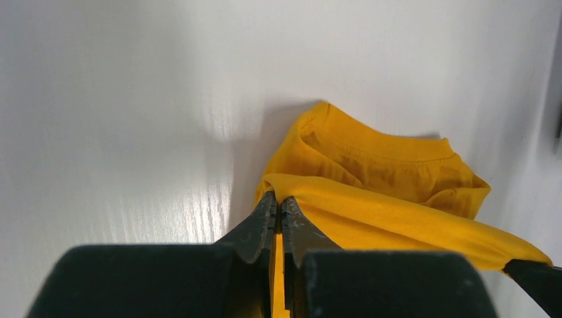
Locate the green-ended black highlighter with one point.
I can't answer that: there isn't a green-ended black highlighter in the photo.

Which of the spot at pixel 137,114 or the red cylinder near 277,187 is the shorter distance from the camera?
I don't see a red cylinder.

Let me check the distance from the spot at pixel 224,86 to the cloth near 391,212.
13.6 cm.

